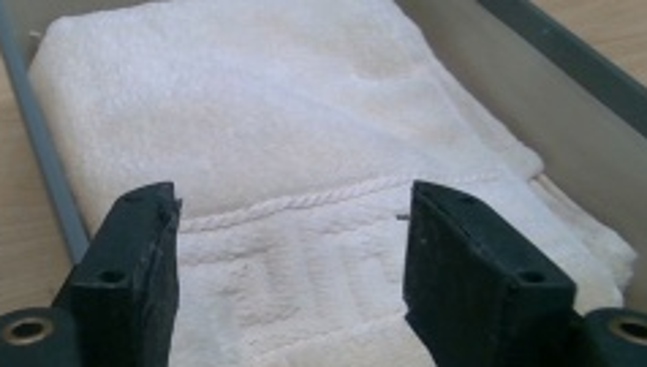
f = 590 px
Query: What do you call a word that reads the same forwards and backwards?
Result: A palindrome
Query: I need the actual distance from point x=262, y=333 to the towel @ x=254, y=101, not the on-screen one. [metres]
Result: ~0.083 m
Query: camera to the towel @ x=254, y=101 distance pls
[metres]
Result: ~0.206 m
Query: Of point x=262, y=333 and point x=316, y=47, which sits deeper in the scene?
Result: Point x=316, y=47
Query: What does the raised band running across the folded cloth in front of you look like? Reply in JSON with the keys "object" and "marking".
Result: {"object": "folded cloth", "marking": "twisted, rope-like band"}
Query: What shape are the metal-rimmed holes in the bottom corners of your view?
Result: Round
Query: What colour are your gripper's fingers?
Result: Black
